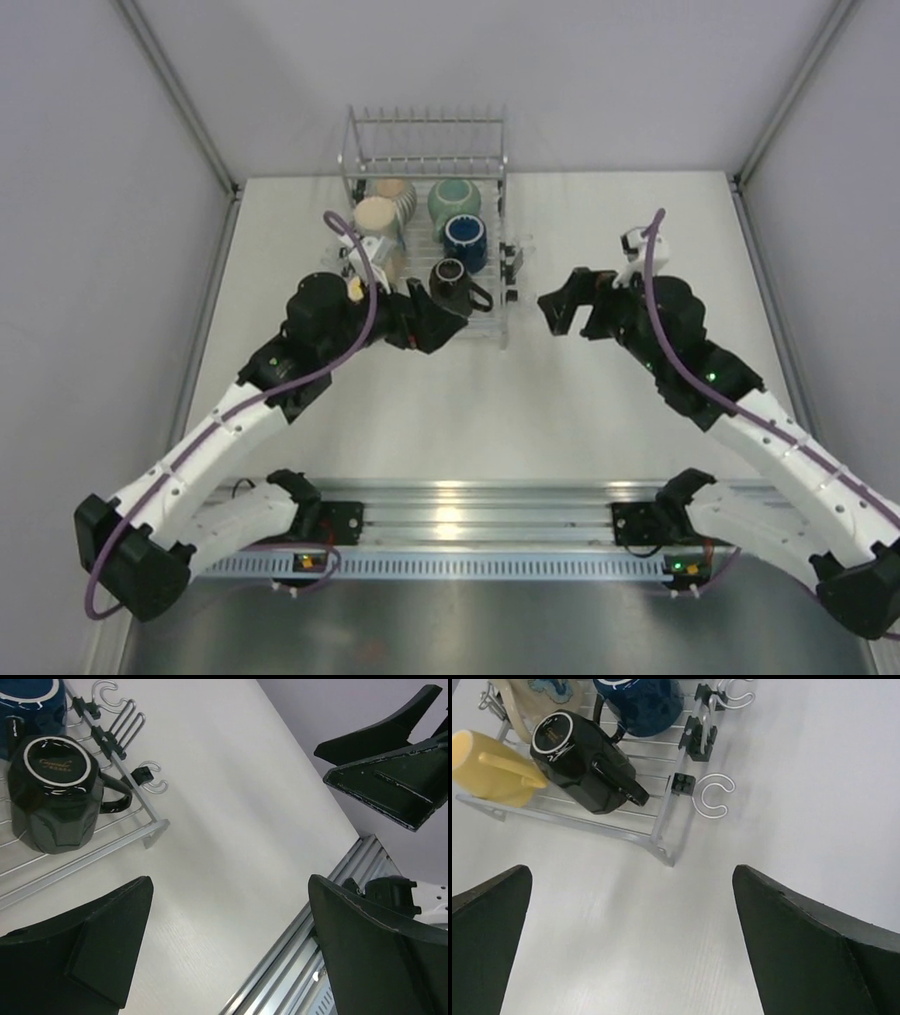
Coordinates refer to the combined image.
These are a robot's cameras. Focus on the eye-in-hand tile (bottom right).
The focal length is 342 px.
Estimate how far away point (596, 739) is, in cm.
34.1
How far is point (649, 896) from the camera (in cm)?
40.2
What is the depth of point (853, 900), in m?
0.32
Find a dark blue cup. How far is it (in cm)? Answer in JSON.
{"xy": [635, 687], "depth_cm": 35.8}
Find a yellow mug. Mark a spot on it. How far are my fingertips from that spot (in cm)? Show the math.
Where the fingertips would meet: pixel (631, 871), depth ≈ 14.9 cm
Yellow mug: pixel (492, 769), depth ≈ 40.7 cm
Ahead = object depth - fingertip depth = 40.7 - 14.9 = 25.8 cm
Right of the fingertips ≈ -17.3 cm
Down from the fingertips ≈ -8.6 cm
Total distance = sqrt(ahead^2 + right^2 + down^2) = sqrt(25.8^2 + (-17.3)^2 + (-8.6)^2) = 32.2 cm
